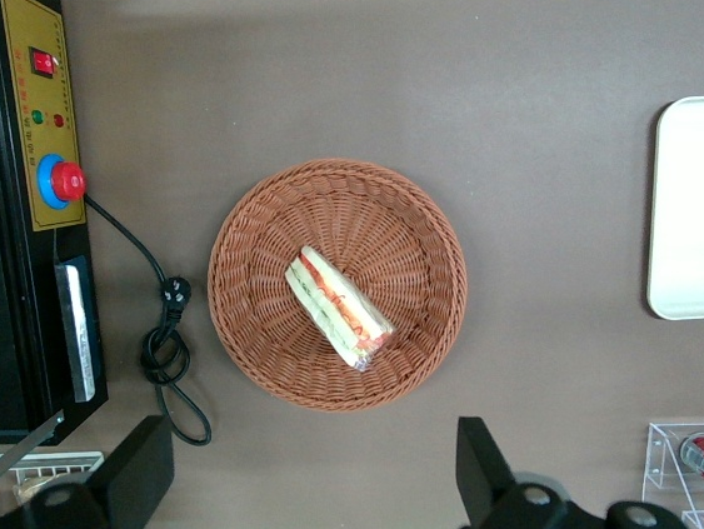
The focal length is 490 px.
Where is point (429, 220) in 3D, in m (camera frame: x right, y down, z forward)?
(0.085, -0.048, 0.530)

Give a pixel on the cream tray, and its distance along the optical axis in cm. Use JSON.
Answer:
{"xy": [702, 205], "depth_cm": 57.6}

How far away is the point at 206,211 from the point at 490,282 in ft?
1.174

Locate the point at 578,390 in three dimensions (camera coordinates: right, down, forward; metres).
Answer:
(0.294, 0.164, 0.623)

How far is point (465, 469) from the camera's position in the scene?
0.435 feet

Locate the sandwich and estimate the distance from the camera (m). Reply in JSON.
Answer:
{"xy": [338, 309], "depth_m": 0.512}

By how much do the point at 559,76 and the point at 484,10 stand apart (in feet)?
0.375

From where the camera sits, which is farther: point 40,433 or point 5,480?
point 5,480

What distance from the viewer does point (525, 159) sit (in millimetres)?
572

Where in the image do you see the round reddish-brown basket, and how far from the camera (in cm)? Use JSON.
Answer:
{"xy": [251, 324], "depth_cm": 59.1}

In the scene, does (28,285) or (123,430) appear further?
(123,430)

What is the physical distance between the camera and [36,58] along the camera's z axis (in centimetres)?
48.7

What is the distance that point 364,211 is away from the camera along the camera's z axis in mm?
570

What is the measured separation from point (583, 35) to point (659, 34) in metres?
0.086

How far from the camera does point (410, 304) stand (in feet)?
1.938

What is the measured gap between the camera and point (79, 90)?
22.22 inches

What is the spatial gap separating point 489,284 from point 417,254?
0.102 metres

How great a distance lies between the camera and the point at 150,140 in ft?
1.882

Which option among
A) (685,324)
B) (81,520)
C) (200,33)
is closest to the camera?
(81,520)

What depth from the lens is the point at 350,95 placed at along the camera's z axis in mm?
562
